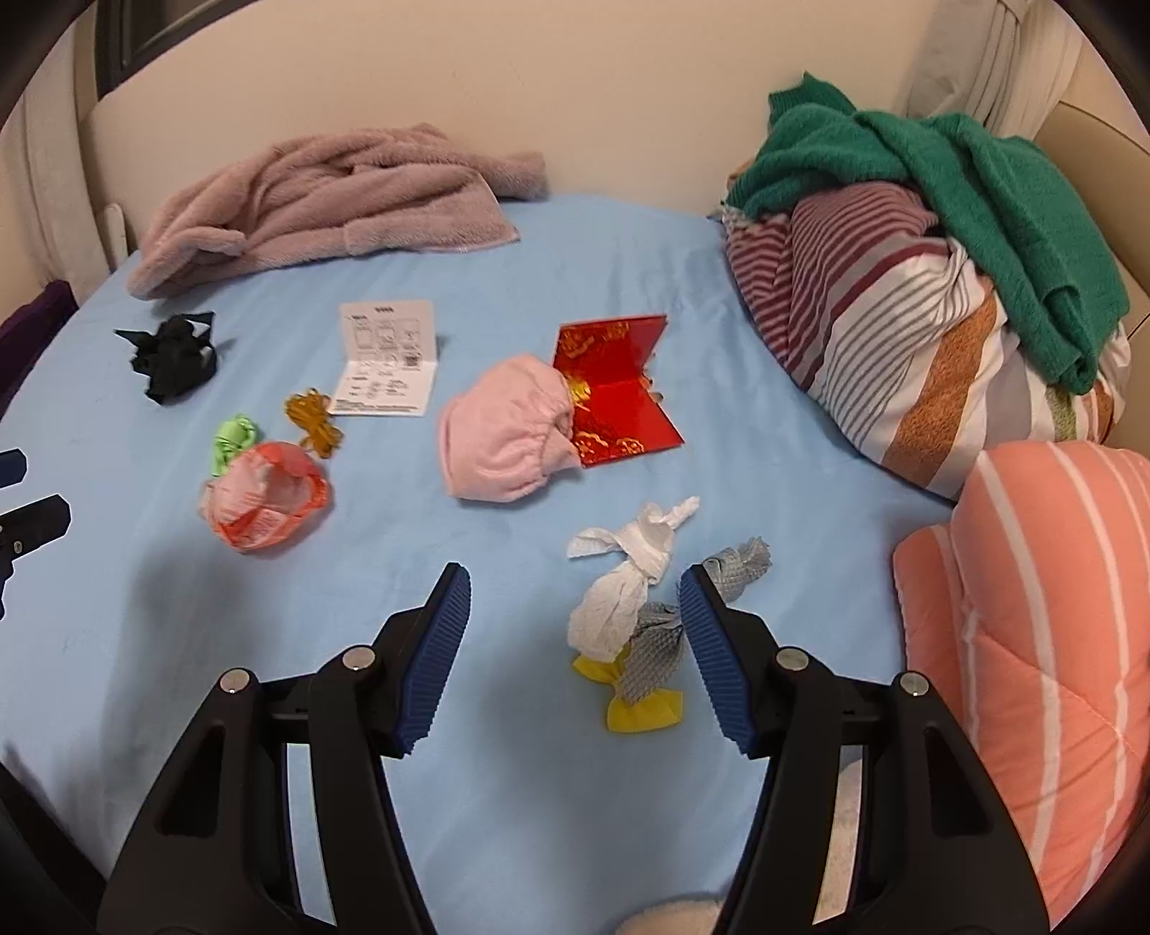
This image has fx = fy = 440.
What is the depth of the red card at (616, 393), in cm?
32.5
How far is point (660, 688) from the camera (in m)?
0.233
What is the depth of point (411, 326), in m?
0.349
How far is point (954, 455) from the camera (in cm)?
27.3
